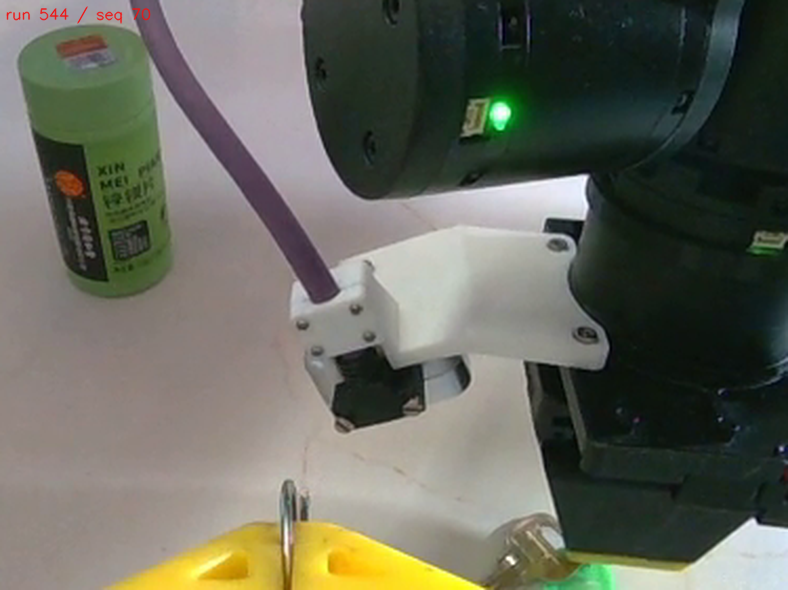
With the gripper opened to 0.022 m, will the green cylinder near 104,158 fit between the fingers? no
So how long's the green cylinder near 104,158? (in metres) 0.115
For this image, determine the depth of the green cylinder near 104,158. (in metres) 0.316
